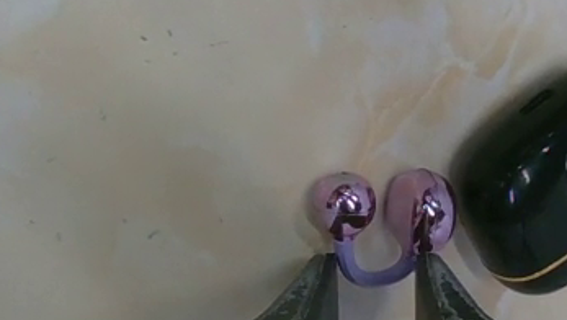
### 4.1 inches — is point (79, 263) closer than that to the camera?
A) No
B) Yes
A

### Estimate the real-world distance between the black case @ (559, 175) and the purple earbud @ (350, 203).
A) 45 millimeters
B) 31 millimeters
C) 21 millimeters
A

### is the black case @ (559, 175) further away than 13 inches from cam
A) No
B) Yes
A

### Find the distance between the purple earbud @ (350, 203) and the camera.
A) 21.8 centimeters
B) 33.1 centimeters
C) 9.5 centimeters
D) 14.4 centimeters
D

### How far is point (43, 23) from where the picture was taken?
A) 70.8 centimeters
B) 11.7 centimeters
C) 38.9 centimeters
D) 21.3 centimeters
B

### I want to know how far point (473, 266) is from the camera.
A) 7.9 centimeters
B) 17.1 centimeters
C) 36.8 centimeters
B

